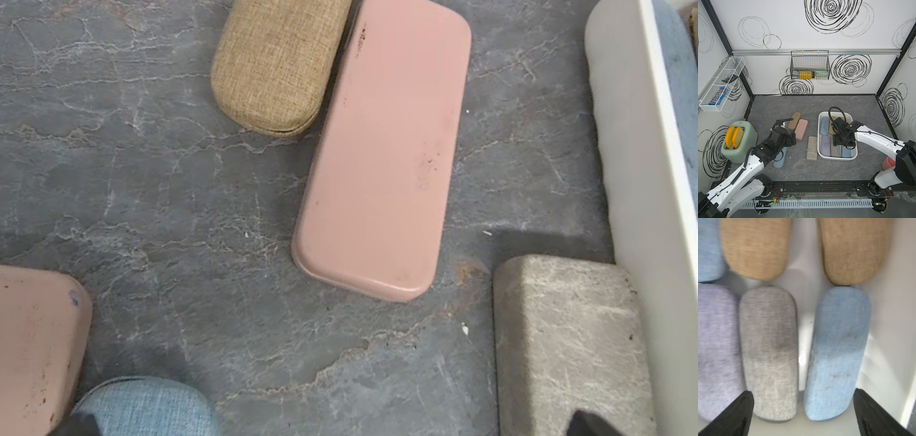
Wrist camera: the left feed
Along the camera's viewing axis, the box wall at pixel (635, 157) is 27.8 cm out.
Between the point at (51, 317) and the marbled grey case at pixel (555, 375), the nearer to the camera turns out to be the point at (51, 317).
From the lens, the tan case at pixel (293, 10) is about 25.8 cm away.
As the crow flies, the box wall at pixel (635, 157) to the pink case at pixel (385, 141) is 13.9 cm.
Measured point to point, the marbled grey case at pixel (555, 375) and the point at (100, 227) are 22.4 cm apart.
Between the point at (445, 29) and the point at (69, 251), the one more in the foreground is the point at (69, 251).
The camera is separated from the pink case at pixel (385, 141) by 25.8 cm.
By my estimate, the point at (100, 227) is 24.3 cm from the camera.
